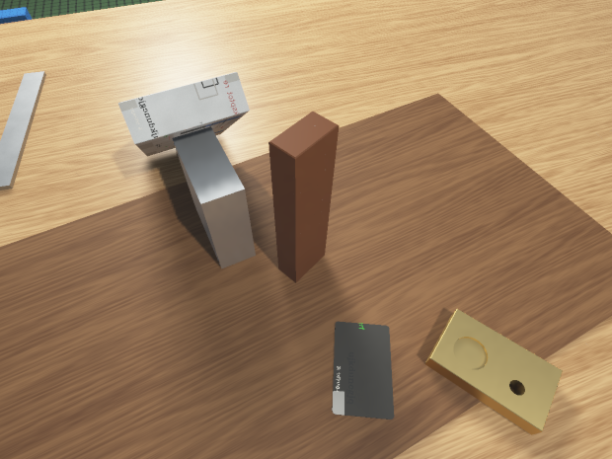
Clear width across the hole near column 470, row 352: 1.2 inches
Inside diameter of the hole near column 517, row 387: 0.5 inches
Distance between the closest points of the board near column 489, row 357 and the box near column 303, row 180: 5.7 inches
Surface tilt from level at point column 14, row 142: 0 deg
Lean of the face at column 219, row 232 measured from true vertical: 0 deg
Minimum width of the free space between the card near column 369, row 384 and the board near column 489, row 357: 1.2 inches
